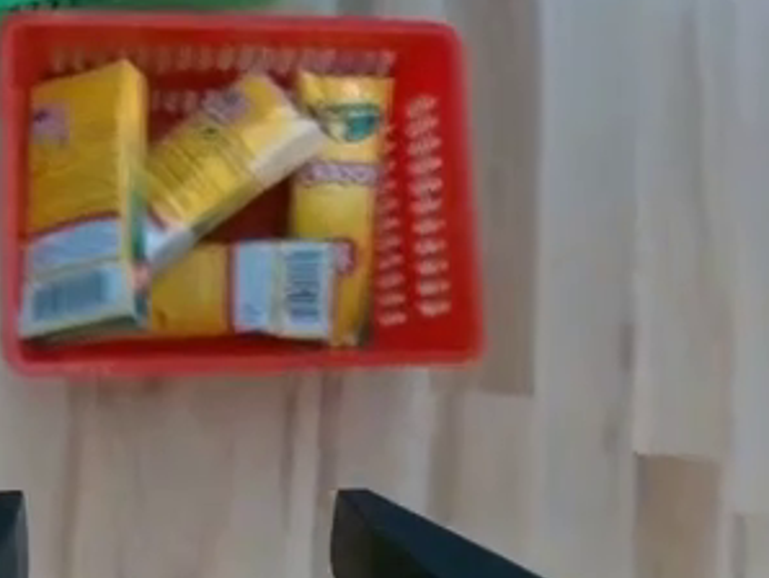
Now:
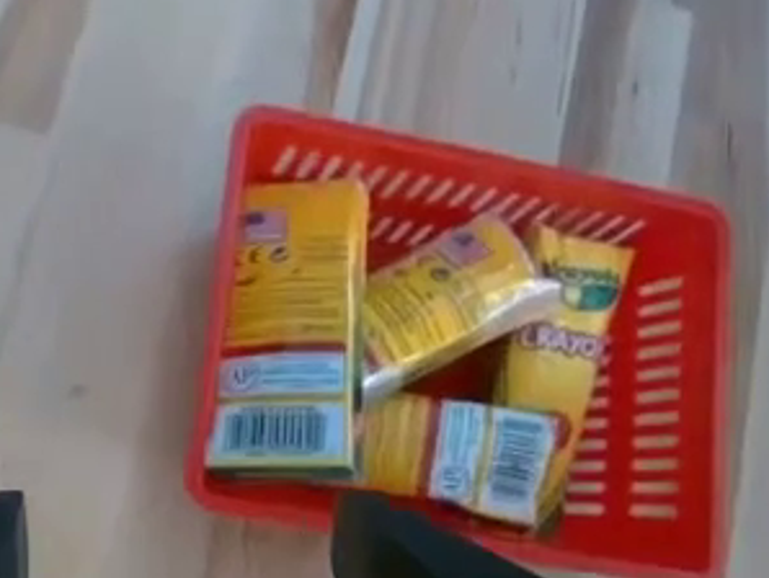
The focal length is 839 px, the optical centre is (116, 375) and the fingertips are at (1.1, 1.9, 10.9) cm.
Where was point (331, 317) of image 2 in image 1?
[107, 190]
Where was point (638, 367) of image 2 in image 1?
[412, 183]
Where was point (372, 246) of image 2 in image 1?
[153, 119]
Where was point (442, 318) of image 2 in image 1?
[216, 173]
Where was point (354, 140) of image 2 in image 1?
[113, 28]
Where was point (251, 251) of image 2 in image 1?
[39, 145]
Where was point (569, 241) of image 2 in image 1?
[330, 81]
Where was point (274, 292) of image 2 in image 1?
[60, 178]
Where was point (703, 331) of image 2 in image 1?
[452, 143]
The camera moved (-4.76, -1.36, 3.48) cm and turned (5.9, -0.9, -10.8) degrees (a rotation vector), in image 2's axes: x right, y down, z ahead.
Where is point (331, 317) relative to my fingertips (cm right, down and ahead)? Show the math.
Same point in image 1: (107, 190)
Lens distortion: small
Corrected for the turn = (107, 190) rotated by (-5.9, 0.9, 10.8) degrees = (146, 281)
Shift in x = 146 - 331 = -185 px
Pixels from centre = 146 - 116 = 30 px
Depth = (focal length * move right - pixels from centre * move ahead) / shift = (839 * (-4.76) - 30 * 3.48) / (-185) = (-3993.64 - 104.4) / (-185) = -4098.04 / (-185) = 22.2 cm
Right of the camera = (x - centre x) * depth / focal length = (331 - 116) * 22.2 / 839 = 5.7 cm
Down from the camera = (y - centre y) * depth / focal length = (317 - 375) * 22.2 / 839 = -1.5 cm
Offset = (right, down, depth) - fingertips = (5.7, -1.5, 22.2) - (1.1, 1.9, 10.9) = (4.6, -3.4, 11.3) cm
Between the fingers? no
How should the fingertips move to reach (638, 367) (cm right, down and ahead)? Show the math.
Same point in image 1: (412, 183)
Lens distortion: small
Corrected for the turn = (412, 183) rotated by (-5.9, 0.9, 10.8) degrees = (445, 330)
Shift in x = 445 - 638 = -193 px
Pixels from centre = 445 - 116 = 329 px
Depth = (focal length * move right - pixels from centre * move ahead) / shift = (839 * (-4.76) - 329 * 3.48) / (-193) = (-3993.64 - 1144.92) / (-193) = -5138.56 / (-193) = 26.6 cm
Right of the camera ~ 16.7 cm
Down from the camera ~ -0.3 cm
Offset = (right, down, depth) - fingertips = (16.7, -0.3, 26.6) - (1.1, 1.9, 10.9) = (15.6, -2.2, 15.7) cm
Between the fingers? no
